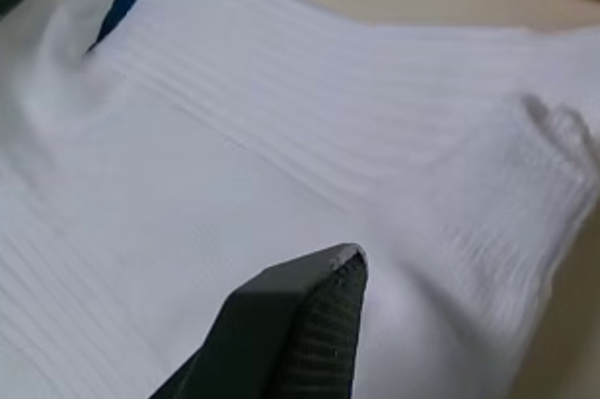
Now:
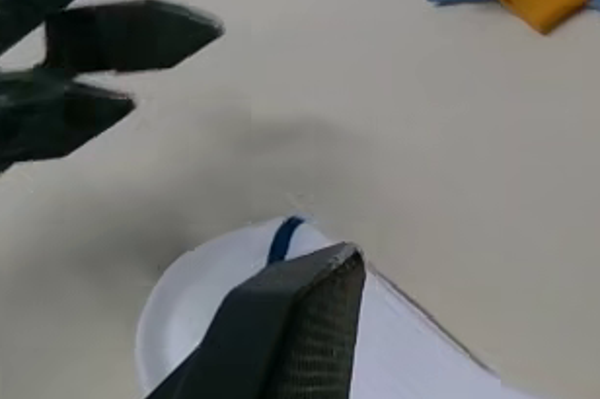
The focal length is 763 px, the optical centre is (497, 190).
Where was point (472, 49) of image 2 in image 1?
out of view
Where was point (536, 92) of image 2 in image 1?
out of view
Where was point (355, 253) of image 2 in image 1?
on the gripper
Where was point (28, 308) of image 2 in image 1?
out of view
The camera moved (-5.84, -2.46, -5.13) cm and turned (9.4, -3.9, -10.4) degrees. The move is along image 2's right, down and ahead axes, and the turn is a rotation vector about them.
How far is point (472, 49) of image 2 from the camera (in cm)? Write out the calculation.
In image 1: out of view, so can't triangulate
Estimated depth ≈ 33.8 cm
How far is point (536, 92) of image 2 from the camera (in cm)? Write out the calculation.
In image 1: out of view, so can't triangulate
Estimated depth ≈ 29.9 cm
